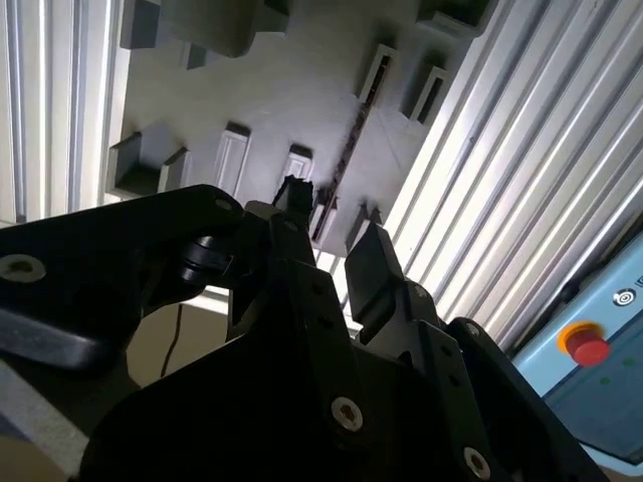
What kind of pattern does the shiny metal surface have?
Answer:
It has long, straight parallel ridges and grooves running along it.
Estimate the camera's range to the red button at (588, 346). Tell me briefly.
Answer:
It's roughly 322 mm from the lens.
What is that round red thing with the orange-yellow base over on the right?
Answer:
An emergency stop button
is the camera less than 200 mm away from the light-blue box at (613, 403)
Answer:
no
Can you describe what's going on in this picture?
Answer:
A black robotic gripper reaches over a grey plate with raised holders and slots, which sits on a ribbed, silvery metal surface. A light-blue panel with a red button is at the right. The lighting is uneven, with bright glare on the metal and deep shadow on the gripper.
